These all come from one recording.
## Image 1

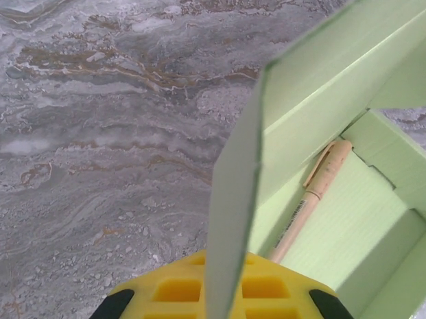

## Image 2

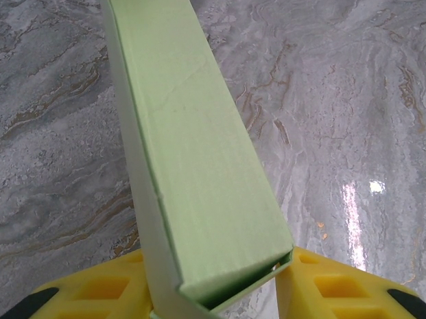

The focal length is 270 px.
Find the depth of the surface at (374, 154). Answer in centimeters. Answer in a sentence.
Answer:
The depth is 20.3 centimeters.
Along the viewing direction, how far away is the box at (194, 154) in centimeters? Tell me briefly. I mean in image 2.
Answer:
Around 7.6 centimeters.
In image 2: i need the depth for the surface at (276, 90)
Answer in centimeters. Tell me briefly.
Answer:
Somewhere near 23.5 centimeters.
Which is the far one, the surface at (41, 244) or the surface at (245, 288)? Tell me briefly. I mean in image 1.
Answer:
Farther: the surface at (41, 244)
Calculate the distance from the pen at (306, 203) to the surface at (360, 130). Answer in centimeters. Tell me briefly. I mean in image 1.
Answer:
Around 7.4 centimeters, point to point.
